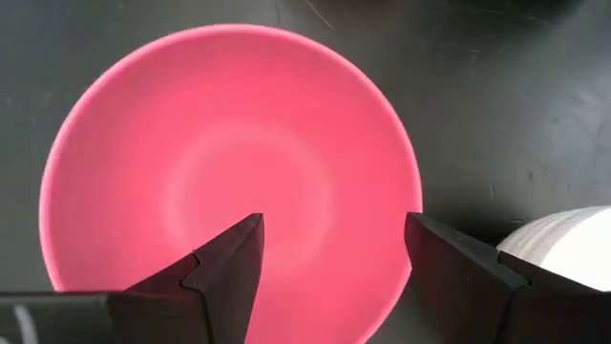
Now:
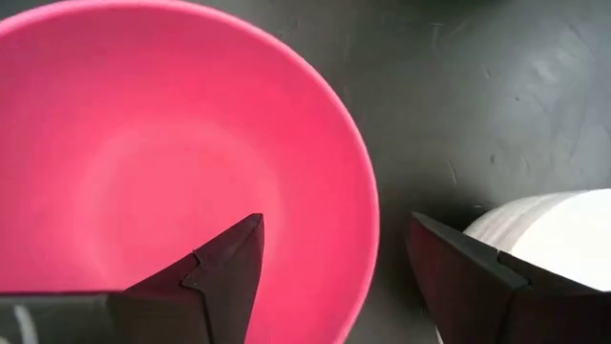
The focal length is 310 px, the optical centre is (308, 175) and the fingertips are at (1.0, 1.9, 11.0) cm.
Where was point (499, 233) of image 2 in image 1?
[530, 246]
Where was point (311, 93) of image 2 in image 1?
[363, 98]
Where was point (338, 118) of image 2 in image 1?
[387, 122]
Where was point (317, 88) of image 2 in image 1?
[368, 93]
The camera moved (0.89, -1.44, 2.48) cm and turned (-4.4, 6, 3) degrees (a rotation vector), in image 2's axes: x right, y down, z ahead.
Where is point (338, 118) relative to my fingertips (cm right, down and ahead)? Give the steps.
In image 1: (387, 122)
Lens distortion: small
Without the rotation = (387, 122) rotated by (4.4, -6, -3) degrees = (351, 95)
Disparity in y = 95 - 118 = -23 px
Pixels from centre = 95 - 175 = -80 px
Depth = (focal length * move down - pixels from centre * move ahead) / disparity = (310 * (-1.44) - (-80) * 2.48) / (-23) = (-446.4 - (-198.4)) / (-23) = -248 / (-23) = 10.8 cm
Right of the camera = (x - centre x) * depth / focal length = (338 - 308) * 10.8 / 310 = 1.0 cm
Down from the camera = (y - centre y) * depth / focal length = (118 - 175) * 10.8 / 310 = -2.0 cm
From the fingertips = (right, down, depth) - fingertips = (1.0, -2.0, 10.8) - (1.0, 1.9, 11.0) = (0.0, -3.9, -0.2) cm
Would closing now pinch that exact spot? no
